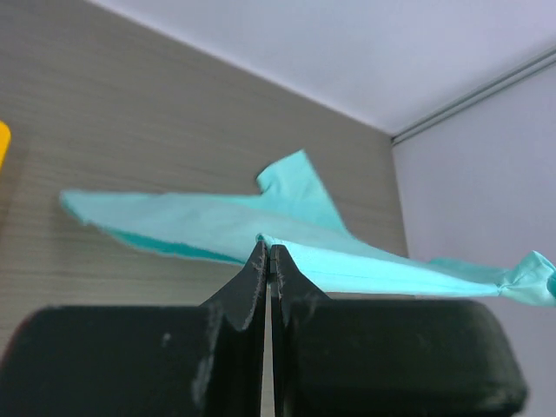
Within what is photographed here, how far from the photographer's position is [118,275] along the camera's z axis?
19.37 inches

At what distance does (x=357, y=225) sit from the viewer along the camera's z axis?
831 mm

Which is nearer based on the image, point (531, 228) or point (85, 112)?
point (85, 112)

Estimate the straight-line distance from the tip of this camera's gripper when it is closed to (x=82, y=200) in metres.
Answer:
0.44

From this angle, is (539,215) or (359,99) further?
(359,99)

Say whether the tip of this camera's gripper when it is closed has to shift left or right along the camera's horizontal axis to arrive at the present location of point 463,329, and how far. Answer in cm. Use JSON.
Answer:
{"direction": "right", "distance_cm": 2.1}

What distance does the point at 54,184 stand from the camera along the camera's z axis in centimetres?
47.9

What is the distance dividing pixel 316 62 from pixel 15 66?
55.9cm

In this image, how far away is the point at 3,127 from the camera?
412 mm

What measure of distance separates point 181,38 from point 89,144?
30.7 centimetres

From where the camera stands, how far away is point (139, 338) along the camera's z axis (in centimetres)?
3.2

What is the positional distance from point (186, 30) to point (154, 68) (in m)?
0.11

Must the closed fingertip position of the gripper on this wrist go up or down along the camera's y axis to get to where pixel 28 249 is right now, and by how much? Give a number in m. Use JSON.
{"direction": "down", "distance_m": 0.033}

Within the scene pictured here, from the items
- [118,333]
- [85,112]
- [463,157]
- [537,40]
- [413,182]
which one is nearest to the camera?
[118,333]

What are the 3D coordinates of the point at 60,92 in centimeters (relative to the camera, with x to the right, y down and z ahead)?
(-33.9, -18.3, 52.3)

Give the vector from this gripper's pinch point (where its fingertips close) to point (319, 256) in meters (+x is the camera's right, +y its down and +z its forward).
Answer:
(0.026, 0.008, 0.041)

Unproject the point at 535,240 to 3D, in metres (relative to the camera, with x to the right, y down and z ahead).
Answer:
(0.560, 0.065, 0.736)

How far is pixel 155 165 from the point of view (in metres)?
0.58

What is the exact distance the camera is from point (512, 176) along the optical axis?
2.599 ft

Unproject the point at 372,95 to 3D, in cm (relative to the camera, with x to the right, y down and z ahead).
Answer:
(24.2, -29.8, 87.9)

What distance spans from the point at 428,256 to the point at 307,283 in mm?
935

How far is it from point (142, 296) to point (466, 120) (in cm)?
89.5

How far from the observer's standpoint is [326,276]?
0.643ft

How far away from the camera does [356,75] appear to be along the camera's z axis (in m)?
0.81

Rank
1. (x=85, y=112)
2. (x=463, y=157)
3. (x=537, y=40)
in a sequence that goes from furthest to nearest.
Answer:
(x=463, y=157), (x=537, y=40), (x=85, y=112)

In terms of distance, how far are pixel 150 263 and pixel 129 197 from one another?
10.8 cm
